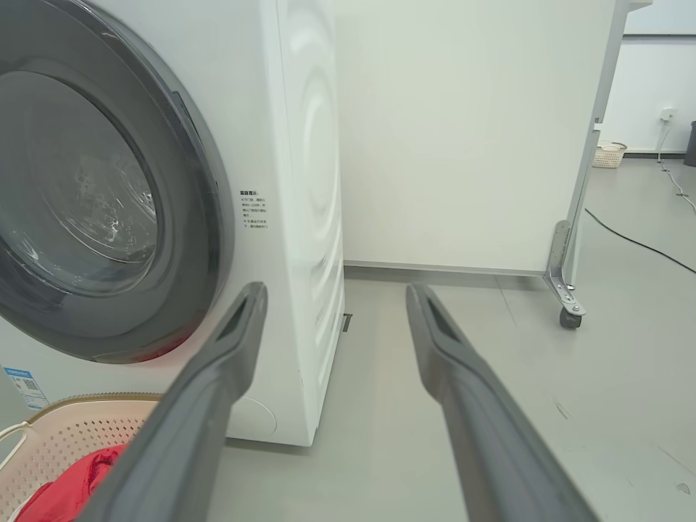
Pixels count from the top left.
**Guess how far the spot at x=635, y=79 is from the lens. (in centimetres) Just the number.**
233

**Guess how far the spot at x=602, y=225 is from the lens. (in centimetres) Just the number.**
139

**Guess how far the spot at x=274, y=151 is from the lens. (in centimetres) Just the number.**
38

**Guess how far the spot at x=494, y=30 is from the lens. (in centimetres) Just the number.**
81

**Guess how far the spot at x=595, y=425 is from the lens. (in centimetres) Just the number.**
57

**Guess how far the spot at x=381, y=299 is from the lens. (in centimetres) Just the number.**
101

